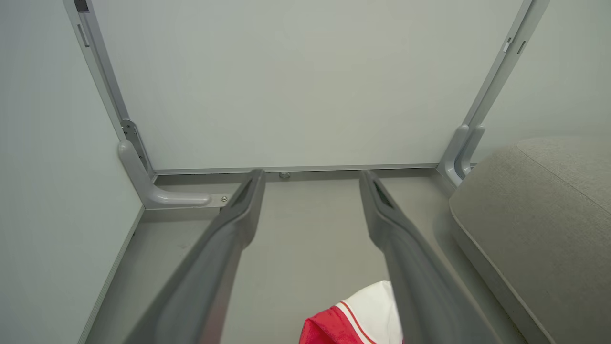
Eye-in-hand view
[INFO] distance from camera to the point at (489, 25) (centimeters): 56.0
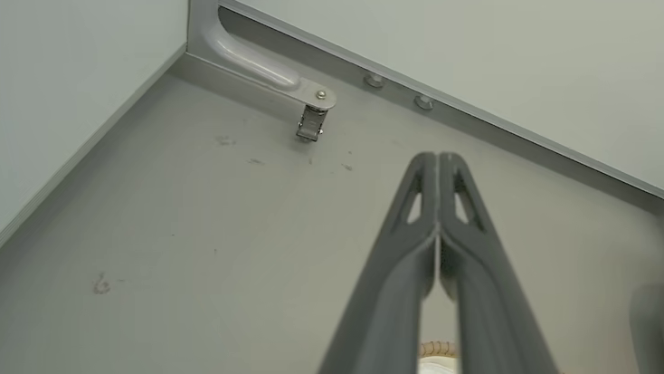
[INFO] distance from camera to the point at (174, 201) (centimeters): 58.0
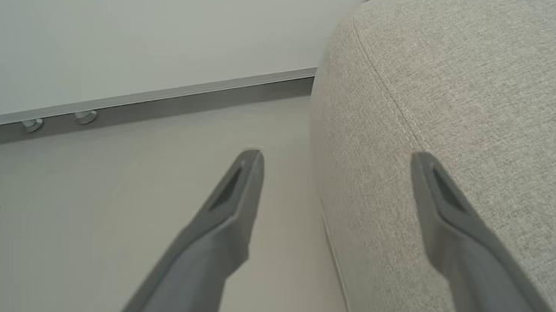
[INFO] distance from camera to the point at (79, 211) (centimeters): 62.6
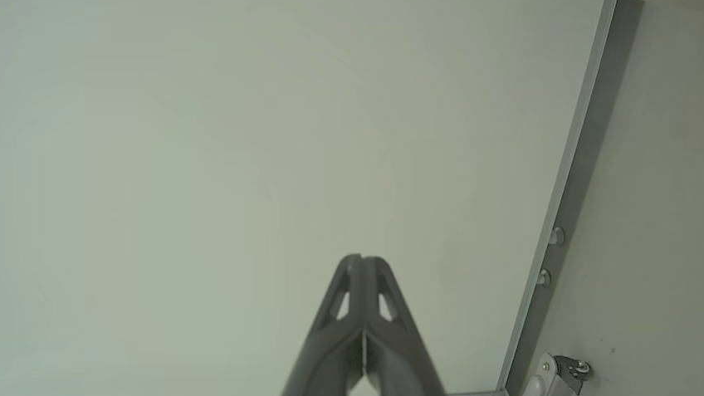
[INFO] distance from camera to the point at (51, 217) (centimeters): 64.2
